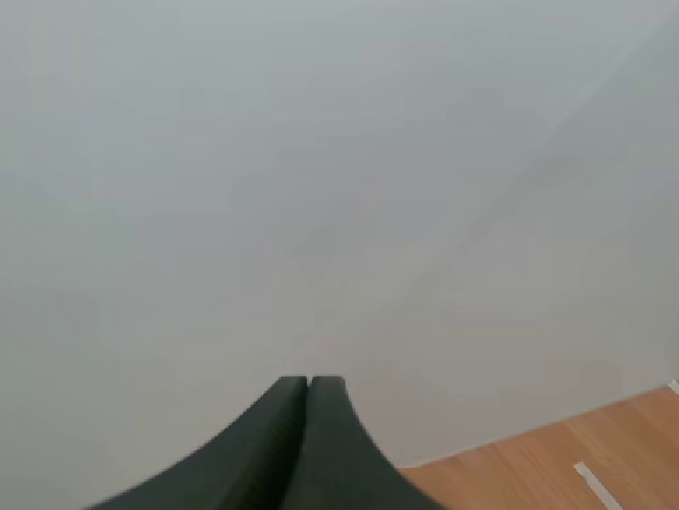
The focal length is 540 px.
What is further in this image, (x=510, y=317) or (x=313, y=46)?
(x=510, y=317)

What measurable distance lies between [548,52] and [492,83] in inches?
1.68

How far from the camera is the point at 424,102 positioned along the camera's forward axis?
1.129ft

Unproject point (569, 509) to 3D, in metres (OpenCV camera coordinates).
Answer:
(0.193, 0.214, 0.440)

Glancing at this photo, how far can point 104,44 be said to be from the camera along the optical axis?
0.902 feet

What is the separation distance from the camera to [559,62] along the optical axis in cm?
35.7

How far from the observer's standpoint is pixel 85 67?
27.8 centimetres

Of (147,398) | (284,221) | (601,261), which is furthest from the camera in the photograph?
(601,261)

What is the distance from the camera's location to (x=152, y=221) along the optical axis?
0.34m

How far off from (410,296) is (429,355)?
0.252 feet

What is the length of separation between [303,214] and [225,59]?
4.36 inches

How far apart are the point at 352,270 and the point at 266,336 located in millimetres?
83

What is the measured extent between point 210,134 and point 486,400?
0.39m

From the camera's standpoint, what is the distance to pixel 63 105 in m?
0.28

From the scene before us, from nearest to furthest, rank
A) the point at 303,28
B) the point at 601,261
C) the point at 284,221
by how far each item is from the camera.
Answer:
the point at 303,28, the point at 284,221, the point at 601,261

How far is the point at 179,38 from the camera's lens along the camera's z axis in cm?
28.3

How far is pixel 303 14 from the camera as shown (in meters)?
0.29

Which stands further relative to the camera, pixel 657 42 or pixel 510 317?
pixel 510 317

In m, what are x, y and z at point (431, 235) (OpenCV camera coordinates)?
(0.069, -0.015, 0.408)

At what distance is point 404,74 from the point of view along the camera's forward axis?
0.33 m

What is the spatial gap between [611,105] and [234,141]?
0.27 m

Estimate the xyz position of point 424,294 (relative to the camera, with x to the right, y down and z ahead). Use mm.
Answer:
(69, 32, 440)

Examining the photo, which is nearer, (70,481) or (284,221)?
(284,221)
